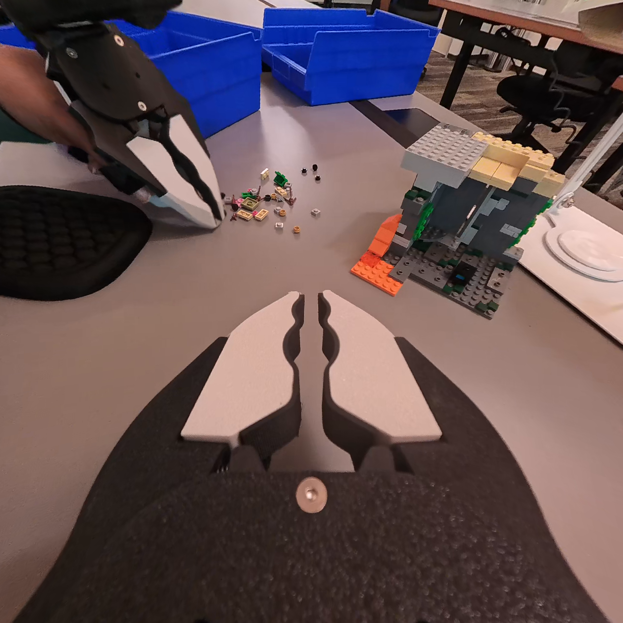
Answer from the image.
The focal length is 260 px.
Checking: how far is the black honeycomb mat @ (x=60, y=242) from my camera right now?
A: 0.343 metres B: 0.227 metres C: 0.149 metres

B

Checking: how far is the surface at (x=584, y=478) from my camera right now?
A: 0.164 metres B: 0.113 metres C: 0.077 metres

A

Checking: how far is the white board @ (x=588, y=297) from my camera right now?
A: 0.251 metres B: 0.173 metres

A

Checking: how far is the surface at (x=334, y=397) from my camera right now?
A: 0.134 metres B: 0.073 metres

B

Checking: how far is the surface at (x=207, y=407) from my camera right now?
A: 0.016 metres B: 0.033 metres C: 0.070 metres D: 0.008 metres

C

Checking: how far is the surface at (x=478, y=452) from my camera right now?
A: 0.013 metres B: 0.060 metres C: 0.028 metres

B

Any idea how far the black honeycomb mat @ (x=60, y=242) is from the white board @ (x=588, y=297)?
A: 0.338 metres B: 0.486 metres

B

